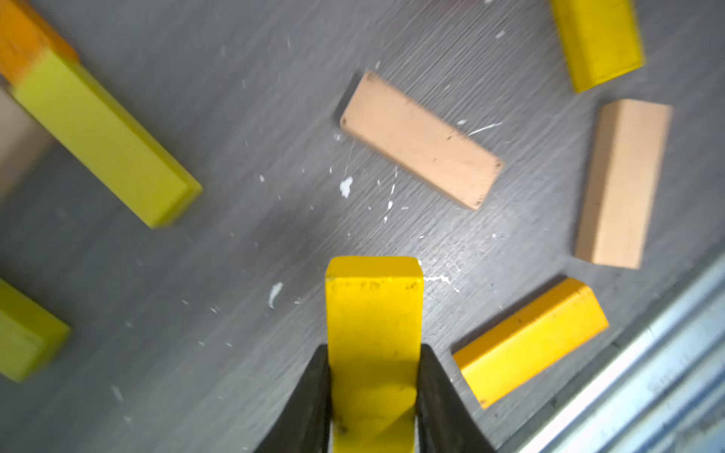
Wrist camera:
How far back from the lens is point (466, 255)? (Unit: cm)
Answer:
Measured from the camera, point (466, 255) is 15.8cm away.
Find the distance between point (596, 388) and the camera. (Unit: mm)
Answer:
Point (596, 388) has a depth from the camera of 171mm.
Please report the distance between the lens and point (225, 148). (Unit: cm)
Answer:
From where the picture was taken, point (225, 148) is about 14.3cm away.
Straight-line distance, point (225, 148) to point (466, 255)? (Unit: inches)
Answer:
The straight-line distance between point (225, 148) and point (466, 255) is 6.1in.
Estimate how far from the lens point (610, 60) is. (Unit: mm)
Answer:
Seen from the camera, point (610, 60) lies at a depth of 141mm.
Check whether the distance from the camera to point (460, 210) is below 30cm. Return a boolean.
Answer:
true
